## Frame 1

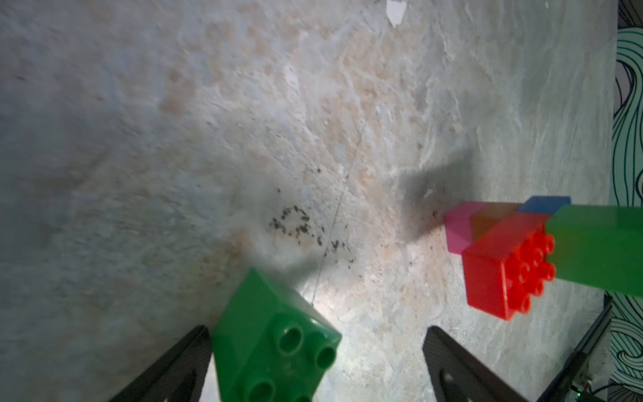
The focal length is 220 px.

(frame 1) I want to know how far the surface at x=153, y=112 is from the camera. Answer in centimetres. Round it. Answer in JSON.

{"value_cm": 9}

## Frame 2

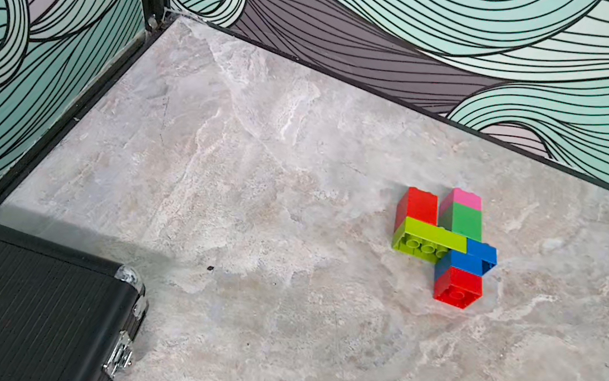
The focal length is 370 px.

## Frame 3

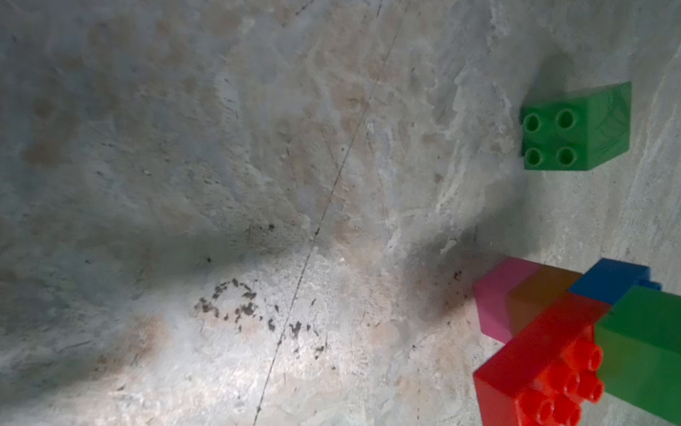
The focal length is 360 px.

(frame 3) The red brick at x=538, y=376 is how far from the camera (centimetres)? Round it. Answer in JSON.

{"value_cm": 13}

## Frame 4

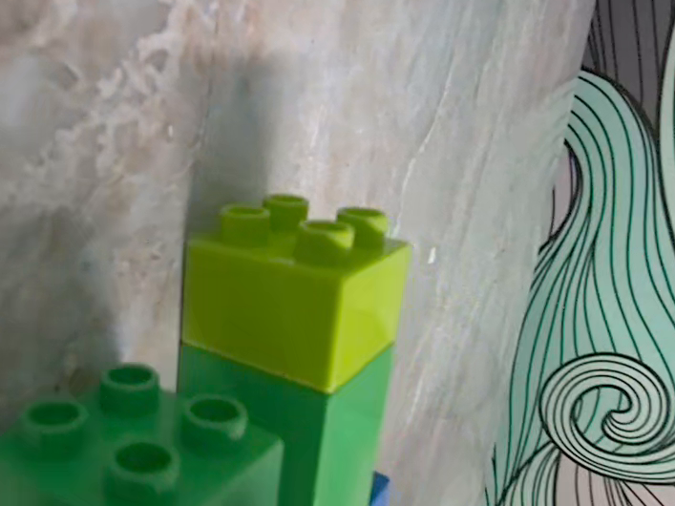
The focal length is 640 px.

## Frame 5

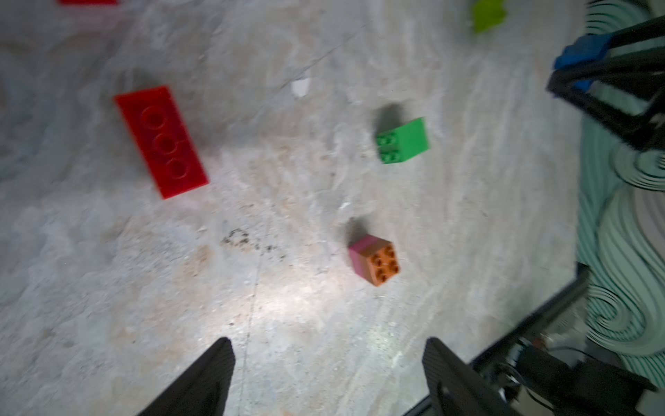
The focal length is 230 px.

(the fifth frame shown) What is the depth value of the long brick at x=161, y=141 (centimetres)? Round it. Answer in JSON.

{"value_cm": 16}

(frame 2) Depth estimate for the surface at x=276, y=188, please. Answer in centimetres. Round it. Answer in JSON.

{"value_cm": 41}

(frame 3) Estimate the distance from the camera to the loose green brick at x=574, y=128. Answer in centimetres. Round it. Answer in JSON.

{"value_cm": 18}

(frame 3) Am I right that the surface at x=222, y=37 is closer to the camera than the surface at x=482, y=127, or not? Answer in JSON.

{"value": true}

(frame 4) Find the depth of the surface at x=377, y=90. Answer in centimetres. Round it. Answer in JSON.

{"value_cm": 19}

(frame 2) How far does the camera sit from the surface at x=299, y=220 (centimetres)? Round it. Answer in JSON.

{"value_cm": 39}

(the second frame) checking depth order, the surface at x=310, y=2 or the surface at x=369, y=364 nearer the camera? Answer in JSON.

{"value": "surface at x=369, y=364"}

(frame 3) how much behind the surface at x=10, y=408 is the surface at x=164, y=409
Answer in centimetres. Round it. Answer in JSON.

{"value_cm": 2}

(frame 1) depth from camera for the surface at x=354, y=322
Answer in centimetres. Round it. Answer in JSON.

{"value_cm": 14}

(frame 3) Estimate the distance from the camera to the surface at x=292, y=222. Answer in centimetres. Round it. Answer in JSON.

{"value_cm": 14}

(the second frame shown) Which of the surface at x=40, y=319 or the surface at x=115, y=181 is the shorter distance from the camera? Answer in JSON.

{"value": "surface at x=40, y=319"}

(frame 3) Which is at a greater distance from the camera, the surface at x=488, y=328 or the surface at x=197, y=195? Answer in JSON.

{"value": "surface at x=488, y=328"}

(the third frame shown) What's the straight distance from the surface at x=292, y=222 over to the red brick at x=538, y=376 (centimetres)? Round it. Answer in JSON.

{"value_cm": 10}

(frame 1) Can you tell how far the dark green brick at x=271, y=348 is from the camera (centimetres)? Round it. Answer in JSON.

{"value_cm": 8}

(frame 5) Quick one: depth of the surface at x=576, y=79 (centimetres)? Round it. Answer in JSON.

{"value_cm": 18}

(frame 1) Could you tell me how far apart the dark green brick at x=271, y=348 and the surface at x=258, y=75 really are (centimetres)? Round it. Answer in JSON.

{"value_cm": 10}

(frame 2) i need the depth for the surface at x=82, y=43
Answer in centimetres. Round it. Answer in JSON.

{"value_cm": 48}

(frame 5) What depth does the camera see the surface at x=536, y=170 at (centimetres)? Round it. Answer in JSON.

{"value_cm": 40}

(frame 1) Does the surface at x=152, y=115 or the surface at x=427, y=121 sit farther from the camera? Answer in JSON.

{"value": "surface at x=427, y=121"}

